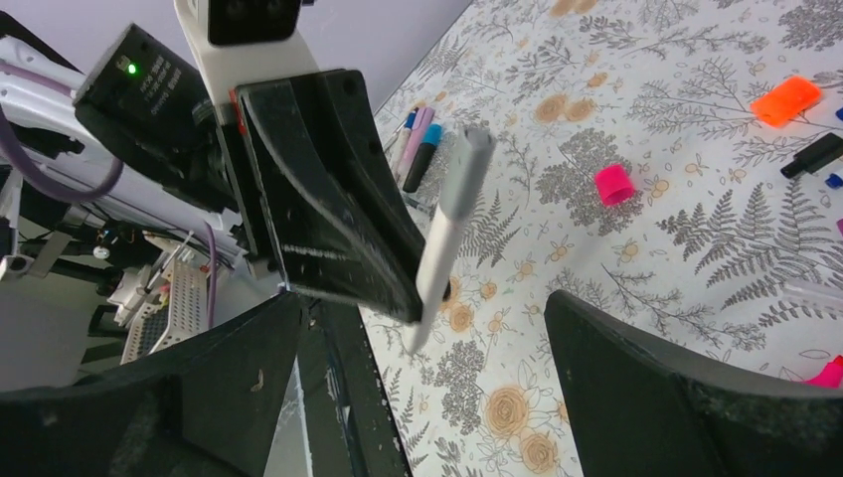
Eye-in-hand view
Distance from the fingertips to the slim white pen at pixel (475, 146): 5.4 cm.
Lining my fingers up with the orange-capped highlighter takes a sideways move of 26.1 cm to the right.
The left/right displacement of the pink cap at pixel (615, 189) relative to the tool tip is 16.0 cm to the right.
